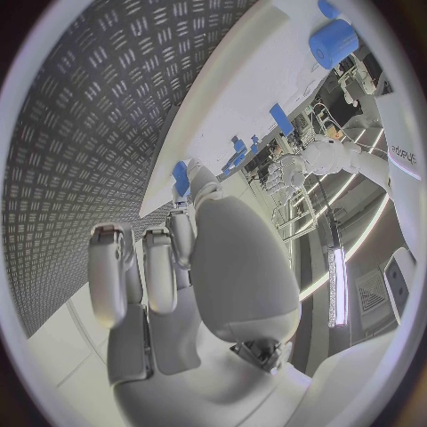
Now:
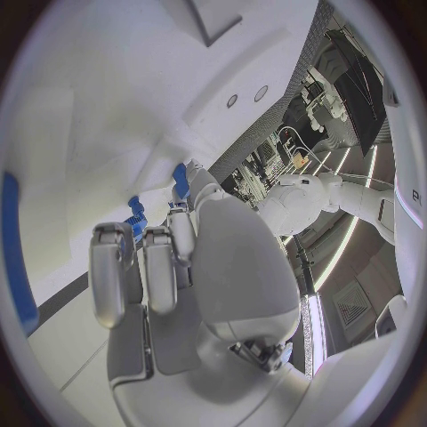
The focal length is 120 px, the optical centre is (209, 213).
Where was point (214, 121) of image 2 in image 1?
[288, 105]
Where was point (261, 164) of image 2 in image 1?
[297, 132]
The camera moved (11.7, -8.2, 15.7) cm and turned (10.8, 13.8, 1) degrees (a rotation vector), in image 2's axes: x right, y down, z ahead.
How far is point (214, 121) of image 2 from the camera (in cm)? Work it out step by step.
In image 1: (288, 105)
Lens distortion: too large to triangulate
Depth by eye ≈ 11.0 cm
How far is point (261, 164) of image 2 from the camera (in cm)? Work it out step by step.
In image 1: (297, 132)
Lens distortion: too large to triangulate
Depth by eye ≈ 68.7 cm
